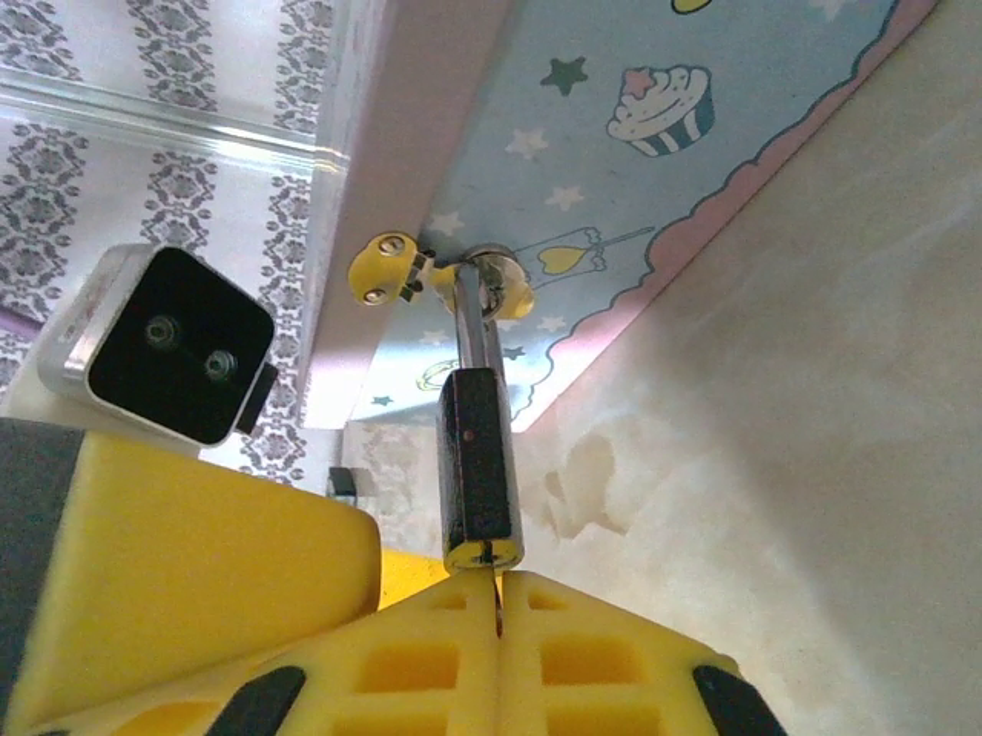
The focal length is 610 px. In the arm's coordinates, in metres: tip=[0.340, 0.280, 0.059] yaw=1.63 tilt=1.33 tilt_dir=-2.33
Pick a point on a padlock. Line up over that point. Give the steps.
Padlock: pixel (479, 468)
Where the gripper would land: (744, 597)
Error right in the picture: about 0.007 m, after correcting for the viewing angle (in raw pixels, the point is left of the landing spot)
Error up in the picture: about 0.019 m
Picture right, in the arm's axes = (cos(yaw), sin(yaw)) = (cos(1.63), sin(1.63)) = (-0.059, 0.998)
Picture up, in the arm's axes = (-sin(yaw), cos(yaw)) = (-0.998, -0.059)
Move = error right * picture right + error up * picture up = 0.007 * (-0.059, 0.998) + 0.019 * (-0.998, -0.059) = (-0.019, 0.006) m
New position = tip + move = (0.340, 0.280) + (-0.019, 0.006) = (0.321, 0.286) m
Distance to move = sqrt((-0.019)^2 + 0.006^2) = 0.01992 m
Lined up to begin with (within 0.02 m)? 0.01992 < 0.02, so yes
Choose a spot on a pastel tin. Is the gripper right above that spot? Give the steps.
Pastel tin: pixel (660, 184)
Where the gripper would land: (744, 597)
Error right in the picture: about 0.017 m, after correcting for the viewing angle (in raw pixels, the point is left of the landing spot)
Error up in the picture: about 0.071 m
Picture right, in the arm's axes = (cos(yaw), sin(yaw)) = (cos(1.63), sin(1.63)) = (-0.059, 0.998)
Picture up, in the arm's axes = (-sin(yaw), cos(yaw)) = (-0.998, -0.059)
Move = error right * picture right + error up * picture up = 0.017 * (-0.059, 0.998) + 0.071 * (-0.998, -0.059) = (-0.072, 0.013) m
New position = tip + move = (0.340, 0.280) + (-0.072, 0.013) = (0.268, 0.293) m
Distance to move = sqrt((-0.072)^2 + 0.013^2) = 0.073 m
Lined up (within 0.02 m)? 0.073 >= 0.02, so no
